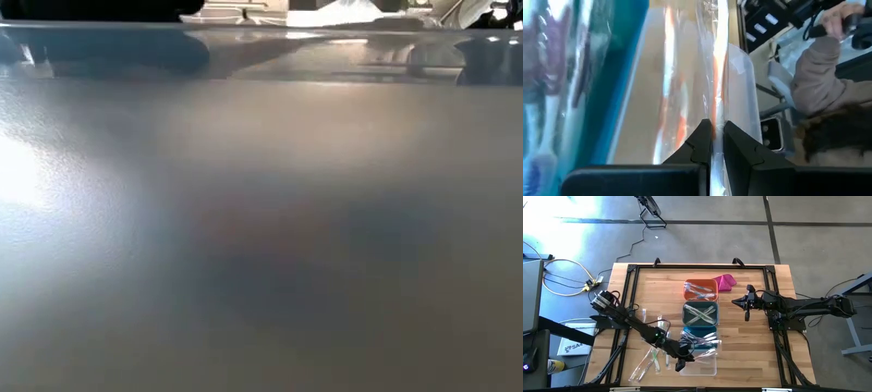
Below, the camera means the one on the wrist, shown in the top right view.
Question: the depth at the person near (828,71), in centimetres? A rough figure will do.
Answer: 50 centimetres

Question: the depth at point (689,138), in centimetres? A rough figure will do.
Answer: 8 centimetres

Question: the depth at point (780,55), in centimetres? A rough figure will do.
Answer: 226 centimetres

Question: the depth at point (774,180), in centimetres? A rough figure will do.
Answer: 4 centimetres

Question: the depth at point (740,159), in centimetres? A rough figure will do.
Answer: 7 centimetres

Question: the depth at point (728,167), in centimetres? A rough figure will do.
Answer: 8 centimetres

